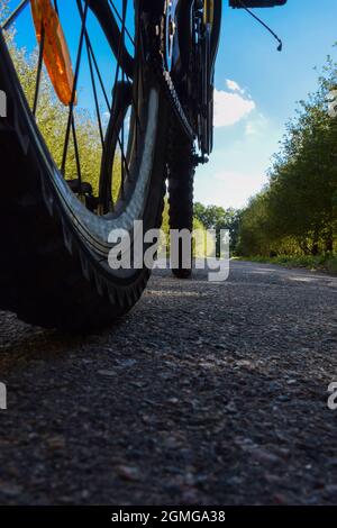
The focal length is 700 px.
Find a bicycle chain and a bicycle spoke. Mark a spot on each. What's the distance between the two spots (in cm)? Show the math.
Bicycle chain: at (167, 80), depth ≈ 88.2 cm
Bicycle spoke: at (38, 69), depth ≈ 70.7 cm
Difference across the image ≈ 13.4 cm
Depth difference = 88.2 − 70.7 = 17.5 cm
Straight-line distance = √(difference across the image² + depth difference²) = √(13.4² + 17.5²) = 22.0 cm
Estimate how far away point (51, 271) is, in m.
0.652
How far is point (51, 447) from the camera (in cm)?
57.3
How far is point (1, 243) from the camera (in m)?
0.631
